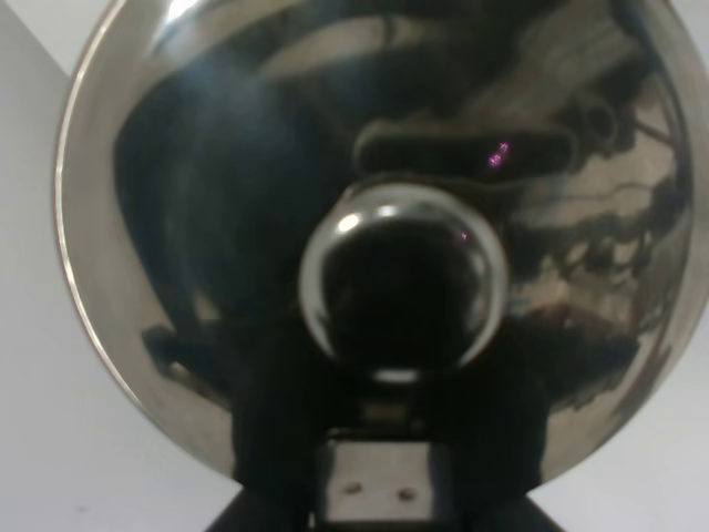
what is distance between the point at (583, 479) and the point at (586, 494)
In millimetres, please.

9

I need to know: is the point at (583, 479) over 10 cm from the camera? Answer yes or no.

Yes.

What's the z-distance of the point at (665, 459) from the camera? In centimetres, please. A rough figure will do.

25

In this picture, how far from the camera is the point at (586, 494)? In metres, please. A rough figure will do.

0.29

